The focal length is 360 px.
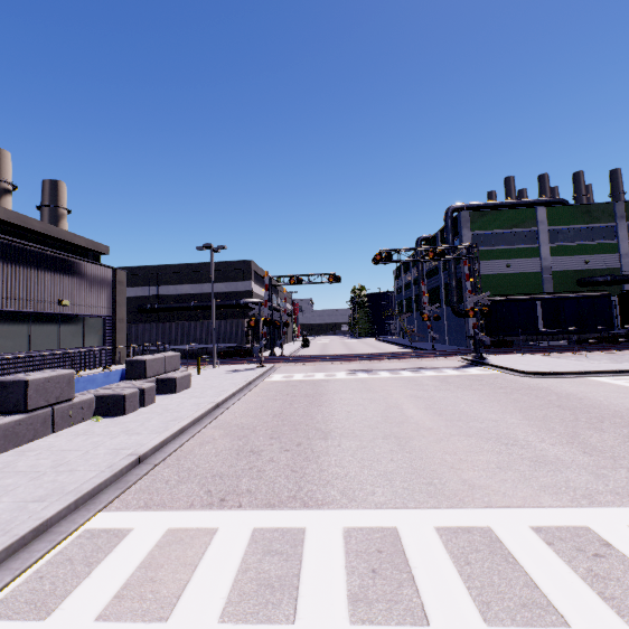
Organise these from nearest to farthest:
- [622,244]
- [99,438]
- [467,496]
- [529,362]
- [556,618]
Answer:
[556,618] → [467,496] → [99,438] → [529,362] → [622,244]

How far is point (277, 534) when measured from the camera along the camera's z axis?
560cm

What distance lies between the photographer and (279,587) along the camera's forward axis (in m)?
4.47

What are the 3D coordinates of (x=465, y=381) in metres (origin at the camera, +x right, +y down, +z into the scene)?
(7.96, 3.52, 19.42)

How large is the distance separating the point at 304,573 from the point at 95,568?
9.40 ft

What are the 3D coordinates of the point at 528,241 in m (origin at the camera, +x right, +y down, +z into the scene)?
(23.16, -7.98, 39.34)

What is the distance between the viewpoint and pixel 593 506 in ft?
20.3

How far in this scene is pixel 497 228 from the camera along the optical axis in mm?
39369

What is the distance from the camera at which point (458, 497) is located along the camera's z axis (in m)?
6.61

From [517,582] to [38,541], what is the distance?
6.70 metres

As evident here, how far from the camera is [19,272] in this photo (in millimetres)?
12738

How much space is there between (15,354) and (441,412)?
1527 centimetres

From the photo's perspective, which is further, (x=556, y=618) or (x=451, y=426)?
(x=451, y=426)

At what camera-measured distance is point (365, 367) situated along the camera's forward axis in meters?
27.5

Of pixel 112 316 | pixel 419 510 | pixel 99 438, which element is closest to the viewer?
pixel 419 510

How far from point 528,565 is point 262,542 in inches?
140

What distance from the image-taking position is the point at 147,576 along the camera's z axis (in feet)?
15.4

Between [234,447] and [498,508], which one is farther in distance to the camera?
[234,447]

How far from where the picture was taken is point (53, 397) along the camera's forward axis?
10.8 m

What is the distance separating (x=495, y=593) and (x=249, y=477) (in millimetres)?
4928

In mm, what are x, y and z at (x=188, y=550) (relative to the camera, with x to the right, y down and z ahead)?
(-1833, 3408, 5253)

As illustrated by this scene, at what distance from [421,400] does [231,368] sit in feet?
55.5

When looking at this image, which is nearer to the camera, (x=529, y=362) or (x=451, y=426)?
(x=451, y=426)
